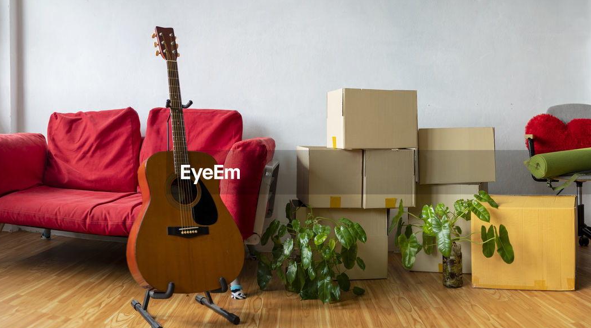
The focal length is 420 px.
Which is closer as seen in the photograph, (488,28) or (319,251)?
(319,251)

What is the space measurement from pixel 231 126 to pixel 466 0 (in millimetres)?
1713

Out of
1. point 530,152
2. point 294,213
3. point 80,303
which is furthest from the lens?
point 530,152

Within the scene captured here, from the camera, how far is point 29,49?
116 inches

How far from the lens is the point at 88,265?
7.49 feet

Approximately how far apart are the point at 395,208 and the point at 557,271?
79cm

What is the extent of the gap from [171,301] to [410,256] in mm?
1080

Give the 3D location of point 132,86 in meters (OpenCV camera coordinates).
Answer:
(-1.11, -0.52, 2.82)

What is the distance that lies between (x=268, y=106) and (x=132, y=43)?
1.03 metres

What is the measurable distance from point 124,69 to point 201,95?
0.58 meters

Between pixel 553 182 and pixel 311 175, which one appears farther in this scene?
pixel 553 182

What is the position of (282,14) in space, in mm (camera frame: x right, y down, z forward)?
(-87, -965, 2737)

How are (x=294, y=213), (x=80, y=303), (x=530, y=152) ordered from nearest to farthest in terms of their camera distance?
1. (x=80, y=303)
2. (x=294, y=213)
3. (x=530, y=152)

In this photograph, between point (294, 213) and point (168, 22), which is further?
point (168, 22)

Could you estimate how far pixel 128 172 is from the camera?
249 centimetres

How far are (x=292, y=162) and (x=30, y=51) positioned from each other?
80.6 inches

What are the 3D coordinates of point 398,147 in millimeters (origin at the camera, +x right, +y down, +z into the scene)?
(499, -79, 2078)

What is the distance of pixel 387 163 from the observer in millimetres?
2076

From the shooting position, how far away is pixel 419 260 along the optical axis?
7.43 feet

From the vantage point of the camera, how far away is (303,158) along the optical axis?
214cm

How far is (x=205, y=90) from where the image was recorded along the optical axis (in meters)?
2.75

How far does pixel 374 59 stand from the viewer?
9.00 feet

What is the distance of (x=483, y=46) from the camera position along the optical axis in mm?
2786
